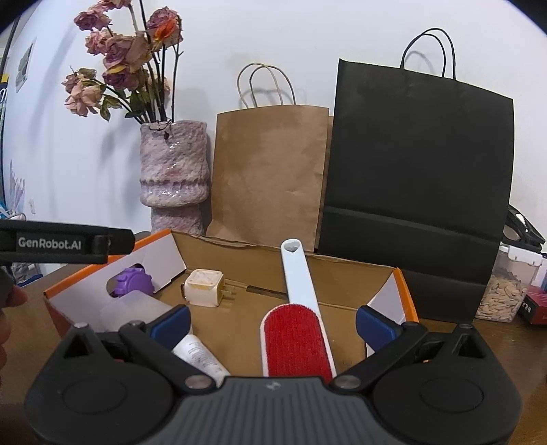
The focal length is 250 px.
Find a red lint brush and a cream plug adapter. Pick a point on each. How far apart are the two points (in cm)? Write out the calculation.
Red lint brush: at (295, 342), depth ≈ 19.3 cm
Cream plug adapter: at (205, 288), depth ≈ 29.9 cm
Offset across the image ≈ 10.4 cm
Depth offset = 29.9 - 19.3 = 10.6 cm
Straight-line distance = √(offset across the image² + depth offset²) = √(10.4² + 10.6²) = 14.8 cm
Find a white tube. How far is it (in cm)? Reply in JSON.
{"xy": [200, 355], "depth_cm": 19.4}
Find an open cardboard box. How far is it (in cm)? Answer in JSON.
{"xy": [404, 291], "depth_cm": 23.5}
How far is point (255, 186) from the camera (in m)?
0.387
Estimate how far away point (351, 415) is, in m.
0.045
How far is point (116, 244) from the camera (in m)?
0.149
